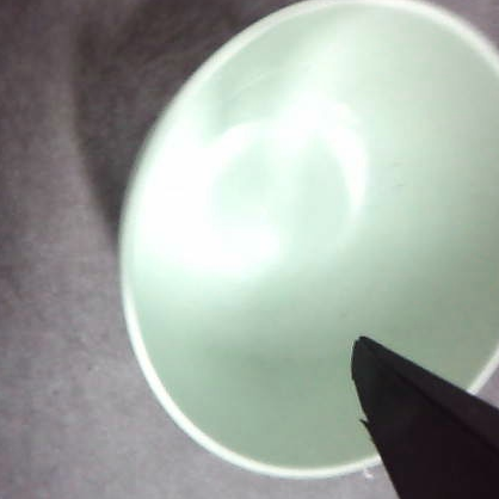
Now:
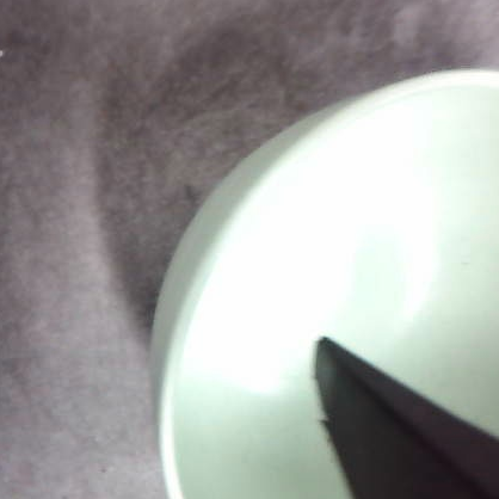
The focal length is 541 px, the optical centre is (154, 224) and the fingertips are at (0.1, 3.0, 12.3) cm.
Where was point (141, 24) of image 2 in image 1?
out of view
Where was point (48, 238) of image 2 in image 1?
[35, 159]
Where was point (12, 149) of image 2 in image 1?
[3, 82]
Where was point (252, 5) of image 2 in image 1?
out of view
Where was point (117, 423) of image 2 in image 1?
[100, 326]
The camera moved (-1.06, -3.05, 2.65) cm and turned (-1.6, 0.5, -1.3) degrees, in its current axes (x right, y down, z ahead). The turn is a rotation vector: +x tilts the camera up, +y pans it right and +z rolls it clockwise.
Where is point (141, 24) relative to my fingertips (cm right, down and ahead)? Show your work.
Same point in image 1: out of view, so can't triangulate
Estimated depth ≈ 14.3 cm
Right of the camera = (x − centre x) × depth / focal length = (141 − 154) × 14.3 / 541 = -0.3 cm
Down from the camera = (y − centre y) × depth / focal length = (24 − 224) × 14.3 / 541 = -5.3 cm
Offset = (right, down, depth) − fingertips = (-0.3, -5.3, 14.3) − (0.1, 3.0, 12.3) = (-0.4, -8.3, 2.0) cm
Between the fingers? no
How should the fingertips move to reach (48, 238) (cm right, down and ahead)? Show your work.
Same point in image 1: (35, 159)
Lens distortion: small
Corrected for the turn = (35, 159) rotated by (1.6, -0.5, 1.3) degrees = (31, 141)
Parallax in y = 141 − 238 = -97 px
Pixels from centre = 141 − 224 = -83 px
Depth = (focal length × move down − pixels from centre × move ahead) / parallax = (541 × (-3.05) − (-83) × 2.65) / (-97) = (-1650.05 − (-219.95)) / (-97) = -1430.1 / (-97) = 14.7 cm
Right of the camera = (x − centre x) × depth / focal length = (48 − 154) × 14.7 / 541 = -2.9 cm
Down from the camera = (y − centre y) × depth / focal length = (238 − 224) × 14.7 / 541 = 0.4 cm
Offset = (right, down, depth) − fingertips = (-2.9, 0.4, 14.7) − (0.1, 3.0, 12.3) = (-3.0, -2.6, 2.4) cm
Between the fingers? no
